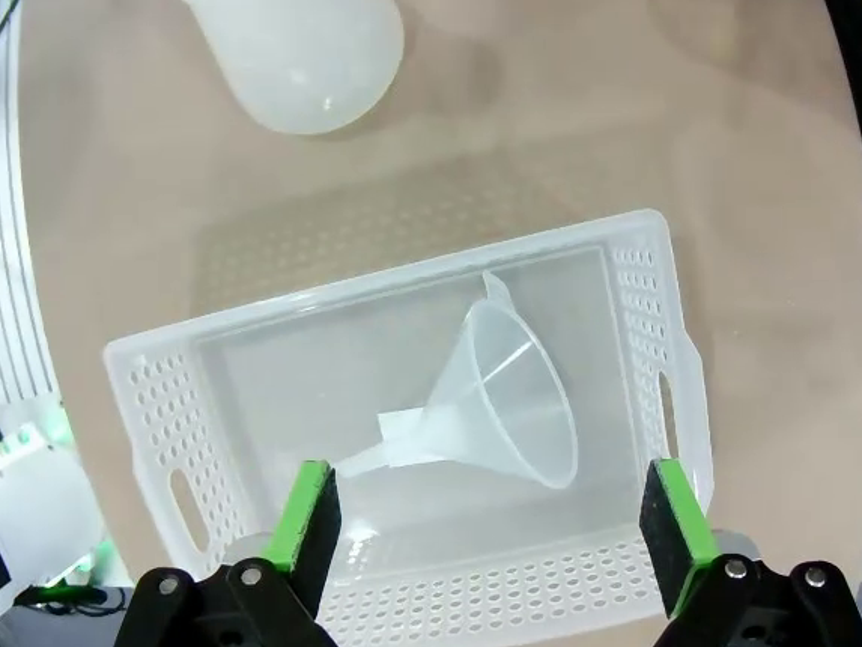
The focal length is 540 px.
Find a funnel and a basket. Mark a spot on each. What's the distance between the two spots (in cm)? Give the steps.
Funnel: at (515, 393), depth: about 32.0 cm
Basket: at (650, 286), depth: about 25.1 cm
Offset across the image: about 8.4 cm
Depth offset = 32.0 - 25.1 = 6.9 cm
Distance = sqrt(offset across the image^2 + depth offset^2) = sqrt(8.4^2 + 6.9^2) = 10.9 cm
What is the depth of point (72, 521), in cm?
43.8
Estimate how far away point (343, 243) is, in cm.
30.7
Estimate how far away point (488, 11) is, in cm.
28.2
